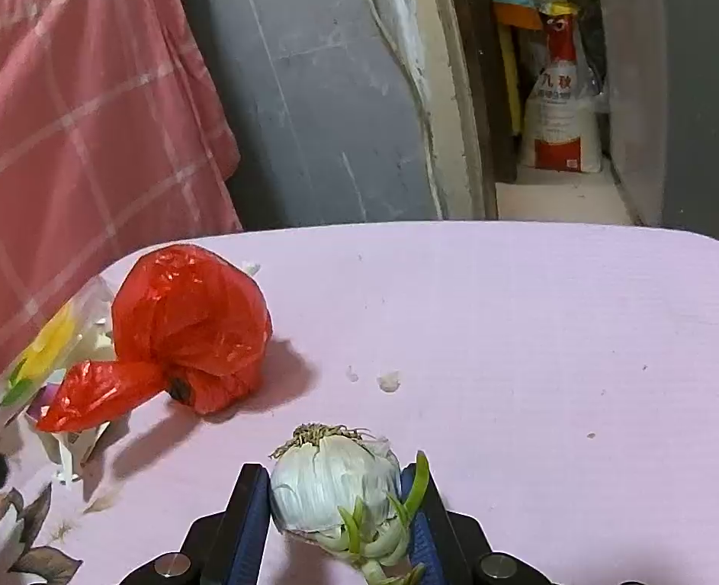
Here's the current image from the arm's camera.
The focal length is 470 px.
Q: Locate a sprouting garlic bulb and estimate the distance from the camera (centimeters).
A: x=333, y=484, 9.9 cm
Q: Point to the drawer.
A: I can't spot any drawer.
